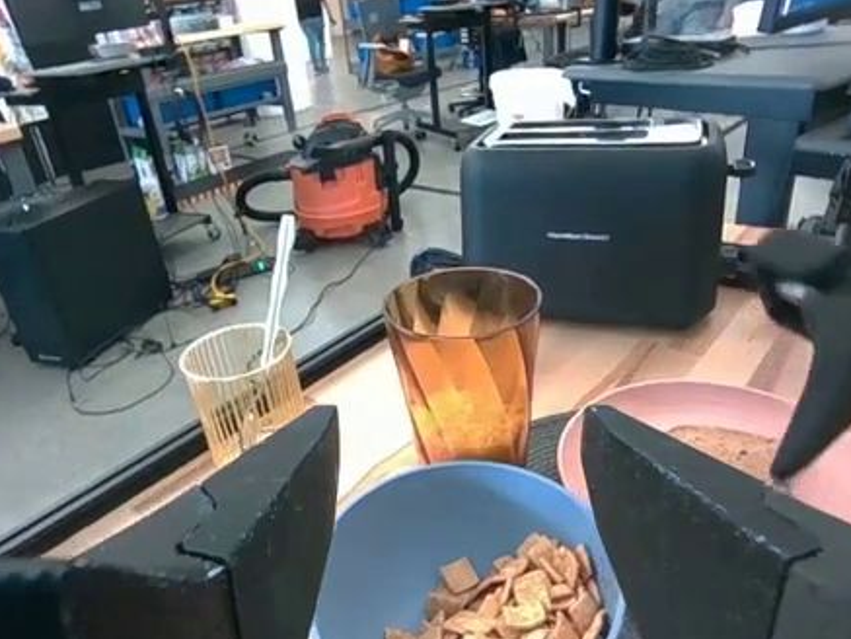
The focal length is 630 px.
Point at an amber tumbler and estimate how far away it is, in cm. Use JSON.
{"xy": [462, 363], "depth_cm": 34.1}
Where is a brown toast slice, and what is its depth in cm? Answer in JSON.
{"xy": [735, 445], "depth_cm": 45.0}
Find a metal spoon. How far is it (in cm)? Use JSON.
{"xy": [279, 275], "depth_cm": 47.6}
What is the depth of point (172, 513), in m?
0.068
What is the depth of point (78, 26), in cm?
294.3
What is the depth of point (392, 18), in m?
4.987
